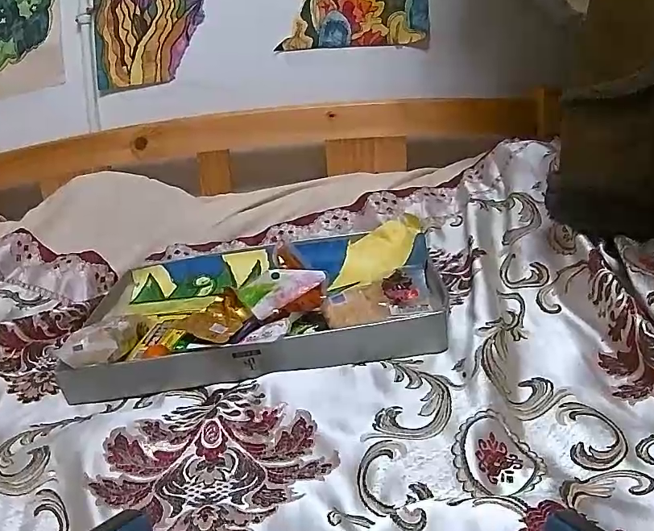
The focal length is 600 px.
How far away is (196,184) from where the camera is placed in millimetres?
892

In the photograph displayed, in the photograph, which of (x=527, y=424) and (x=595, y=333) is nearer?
(x=527, y=424)

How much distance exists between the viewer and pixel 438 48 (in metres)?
0.903

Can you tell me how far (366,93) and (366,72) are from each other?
1.28 inches

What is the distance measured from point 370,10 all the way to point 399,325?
23.65 inches

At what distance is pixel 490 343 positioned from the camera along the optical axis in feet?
1.518

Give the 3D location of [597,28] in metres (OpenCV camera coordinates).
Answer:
(0.239, -0.226, 0.482)

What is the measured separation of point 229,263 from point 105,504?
1.305ft

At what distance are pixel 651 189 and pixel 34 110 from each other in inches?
35.39

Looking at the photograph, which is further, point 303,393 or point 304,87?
point 304,87

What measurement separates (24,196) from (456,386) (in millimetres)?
762

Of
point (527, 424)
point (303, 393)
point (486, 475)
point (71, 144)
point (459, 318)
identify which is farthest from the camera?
point (71, 144)

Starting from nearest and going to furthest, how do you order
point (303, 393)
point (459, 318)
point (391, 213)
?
point (303, 393) < point (459, 318) < point (391, 213)

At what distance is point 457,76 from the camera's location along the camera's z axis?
91.6 centimetres

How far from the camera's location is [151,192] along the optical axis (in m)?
0.844

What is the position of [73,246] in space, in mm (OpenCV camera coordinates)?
(-340, -34, 765)

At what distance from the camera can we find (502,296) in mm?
547

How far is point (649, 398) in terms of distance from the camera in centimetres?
39.2

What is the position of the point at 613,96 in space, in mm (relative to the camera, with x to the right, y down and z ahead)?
(243, -156, 469)

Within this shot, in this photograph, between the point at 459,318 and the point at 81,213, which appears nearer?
the point at 459,318

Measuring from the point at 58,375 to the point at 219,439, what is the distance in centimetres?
18.8

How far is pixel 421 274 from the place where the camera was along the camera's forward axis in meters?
0.584

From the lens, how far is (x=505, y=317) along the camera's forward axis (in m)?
0.517
